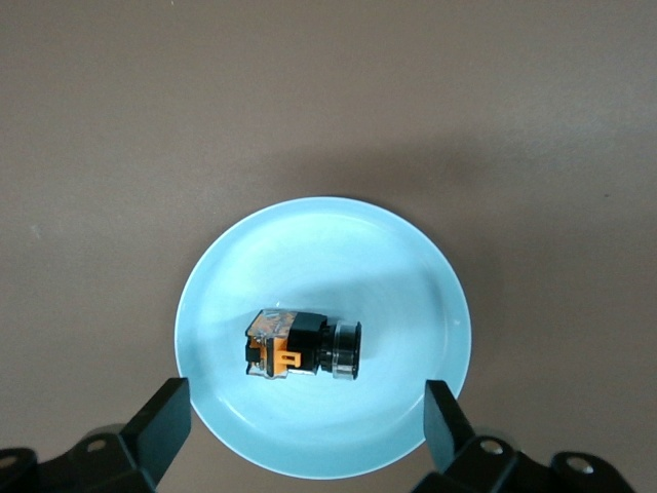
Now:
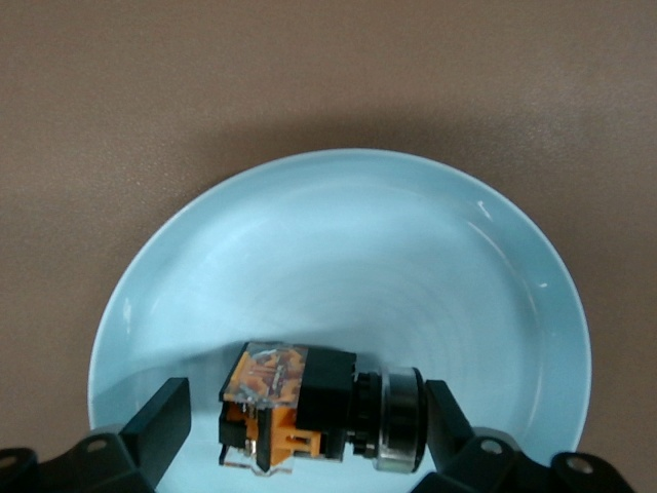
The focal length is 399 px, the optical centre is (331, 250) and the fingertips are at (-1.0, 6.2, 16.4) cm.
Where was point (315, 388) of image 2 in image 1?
[298, 329]
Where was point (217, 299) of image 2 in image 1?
[245, 284]
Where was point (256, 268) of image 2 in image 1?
[267, 265]
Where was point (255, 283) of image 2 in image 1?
[266, 274]
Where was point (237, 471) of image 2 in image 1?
[256, 378]
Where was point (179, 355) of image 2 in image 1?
[222, 318]
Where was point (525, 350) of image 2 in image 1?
[435, 315]
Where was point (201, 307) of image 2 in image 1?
[236, 289]
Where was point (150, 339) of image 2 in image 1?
[206, 308]
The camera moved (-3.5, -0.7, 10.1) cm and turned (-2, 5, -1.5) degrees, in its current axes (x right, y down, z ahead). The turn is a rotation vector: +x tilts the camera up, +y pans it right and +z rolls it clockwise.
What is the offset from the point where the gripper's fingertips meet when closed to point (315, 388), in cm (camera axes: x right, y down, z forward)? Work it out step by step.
Match in image 1: (298, 329)
Lens distortion: small
Corrected for the turn = (298, 329) rotated by (2, -5, 1.5) degrees = (261, 314)
Disparity in y = 314 − 388 = -74 px
Pixels from centre = 314 − 250 = 64 px
Depth = (focal length × move down − pixels from centre × move ahead) / disparity = (399 × (-0.7) − 64 × 10.1) / (-74) = (-279.3 − 646.4) / (-74) = -925.7 / (-74) = 12.5 cm
Right of the camera = (x − centre x) × depth / focal length = (315 − 331) × 12.5 / 399 = -0.5 cm
Down from the camera = (y − centre y) × depth / focal length = (388 − 250) × 12.5 / 399 = 4.3 cm
From the fingertips = (right, down, depth) − fingertips = (-0.5, 4.3, 12.5) − (-1.0, 6.2, 16.4) = (0.5, -1.9, -3.9) cm
Would the fingertips close on that exact spot? no
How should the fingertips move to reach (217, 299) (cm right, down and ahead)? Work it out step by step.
Match in image 1: (245, 284)
Lens distortion: small
Corrected for the turn = (245, 284) rotated by (2, -5, 1.5) degrees = (207, 268)
Disparity in y = 268 − 299 = -31 px
Pixels from centre = 268 − 250 = 18 px
Depth = (focal length × move down − pixels from centre × move ahead) / disparity = (399 × (-0.7) − 18 × 10.1) / (-31) = (-279.3 − 181.8) / (-31) = -461.1 / (-31) = 14.9 cm
Right of the camera = (x − centre x) × depth / focal length = (217 − 331) × 14.9 / 399 = -4.3 cm
Down from the camera = (y − centre y) × depth / focal length = (299 − 250) × 14.9 / 399 = 1.8 cm
From the fingertips = (right, down, depth) − fingertips = (-4.3, 1.8, 14.9) − (-1.0, 6.2, 16.4) = (-3.3, -4.4, -1.5) cm
Would the fingertips close on that exact spot? no
